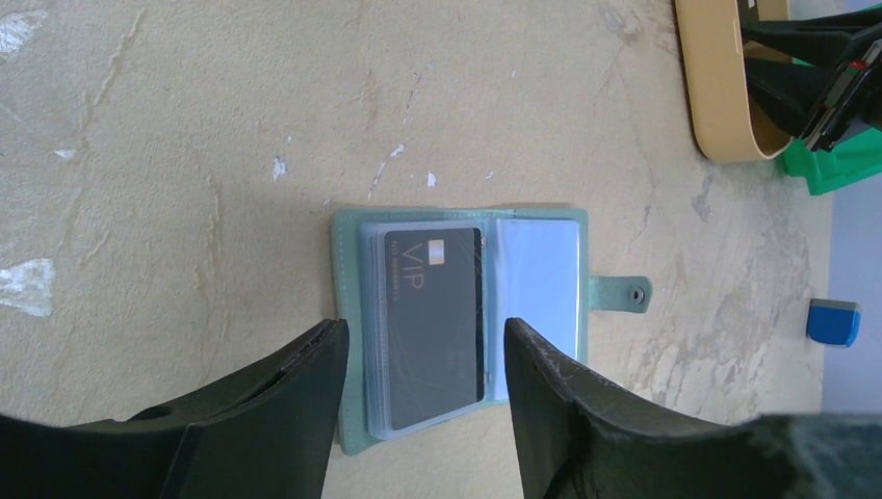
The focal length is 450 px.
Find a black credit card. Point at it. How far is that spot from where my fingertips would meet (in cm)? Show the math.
Where the fingertips would meet: pixel (424, 329), depth: about 14.8 cm
Black credit card: pixel (433, 257), depth: about 20.0 cm
Forward = object depth - fingertip depth = 20.0 - 14.8 = 5.2 cm
Right of the fingertips: about 0.1 cm
Down from the fingertips: about -2.3 cm
Straight-line distance = sqrt(forward^2 + right^2 + down^2) = sqrt(5.2^2 + 0.1^2 + (-2.3)^2) = 5.7 cm
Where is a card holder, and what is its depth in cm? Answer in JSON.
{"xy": [494, 262], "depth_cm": 22.4}
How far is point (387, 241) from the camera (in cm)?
18.6
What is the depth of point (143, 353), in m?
0.150
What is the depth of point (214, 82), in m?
0.159
